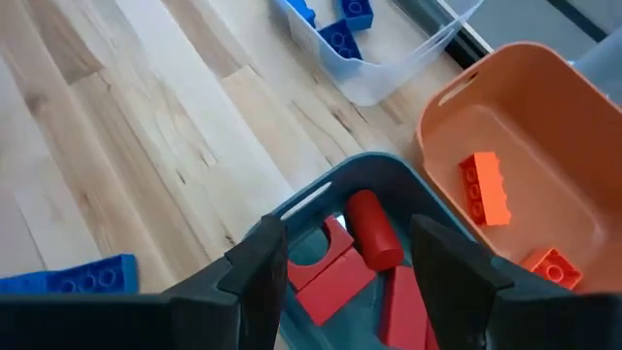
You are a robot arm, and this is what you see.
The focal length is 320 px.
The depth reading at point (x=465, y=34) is 33.4 centimetres.
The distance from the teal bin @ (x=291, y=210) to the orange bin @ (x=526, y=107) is 24.4 centimetres.
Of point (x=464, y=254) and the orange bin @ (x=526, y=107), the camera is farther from the orange bin @ (x=526, y=107).
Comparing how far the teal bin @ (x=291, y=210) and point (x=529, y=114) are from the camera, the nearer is the teal bin @ (x=291, y=210).
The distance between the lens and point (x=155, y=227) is 28.8 centimetres.
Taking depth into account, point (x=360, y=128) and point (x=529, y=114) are 16.0 centimetres apart.
